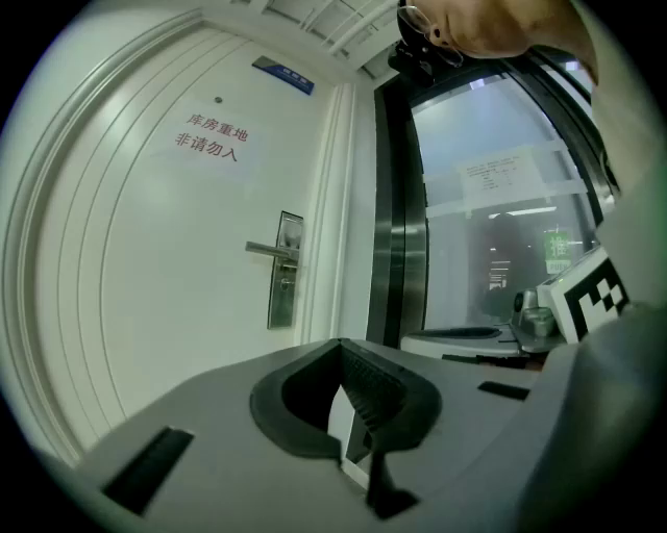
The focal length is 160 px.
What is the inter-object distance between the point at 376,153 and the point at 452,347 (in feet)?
3.110

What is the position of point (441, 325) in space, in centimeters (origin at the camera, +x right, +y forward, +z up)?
(40.3, 50.9, -22.6)

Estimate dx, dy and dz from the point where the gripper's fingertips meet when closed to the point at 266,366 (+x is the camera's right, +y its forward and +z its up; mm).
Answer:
(-44, -40, 0)

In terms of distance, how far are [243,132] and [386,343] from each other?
0.854 metres

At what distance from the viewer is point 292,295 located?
0.426 metres

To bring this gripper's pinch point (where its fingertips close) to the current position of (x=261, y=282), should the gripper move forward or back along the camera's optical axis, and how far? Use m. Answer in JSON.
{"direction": "forward", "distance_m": 0.274}

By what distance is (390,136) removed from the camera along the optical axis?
72.1 centimetres

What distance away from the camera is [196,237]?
0.950 feet

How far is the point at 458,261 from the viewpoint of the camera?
1.731ft

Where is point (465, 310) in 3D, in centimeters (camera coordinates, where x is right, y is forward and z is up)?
(48.8, 47.8, -16.9)

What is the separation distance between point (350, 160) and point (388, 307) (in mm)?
588

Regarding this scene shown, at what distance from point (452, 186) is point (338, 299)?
719 mm

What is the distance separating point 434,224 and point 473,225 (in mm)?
168

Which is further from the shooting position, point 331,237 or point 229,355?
point 331,237

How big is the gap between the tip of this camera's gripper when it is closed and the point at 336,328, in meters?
0.376

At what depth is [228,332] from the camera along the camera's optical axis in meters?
0.322

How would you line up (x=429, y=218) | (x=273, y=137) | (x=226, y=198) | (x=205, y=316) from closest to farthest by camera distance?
(x=205, y=316) < (x=226, y=198) < (x=273, y=137) < (x=429, y=218)

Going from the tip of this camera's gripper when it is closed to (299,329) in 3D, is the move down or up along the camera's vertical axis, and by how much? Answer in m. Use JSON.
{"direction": "down", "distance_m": 0.126}

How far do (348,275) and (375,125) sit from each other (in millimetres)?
980

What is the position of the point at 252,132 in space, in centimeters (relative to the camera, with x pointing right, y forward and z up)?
(-25.2, 36.3, 41.0)

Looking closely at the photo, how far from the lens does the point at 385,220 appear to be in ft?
2.065

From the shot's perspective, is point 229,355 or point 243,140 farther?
point 243,140

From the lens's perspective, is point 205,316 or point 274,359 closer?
point 274,359

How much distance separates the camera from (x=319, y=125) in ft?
1.737

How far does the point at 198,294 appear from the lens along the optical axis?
0.944 feet

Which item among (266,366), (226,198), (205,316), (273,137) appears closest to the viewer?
(266,366)

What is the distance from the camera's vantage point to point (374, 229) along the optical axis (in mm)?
660
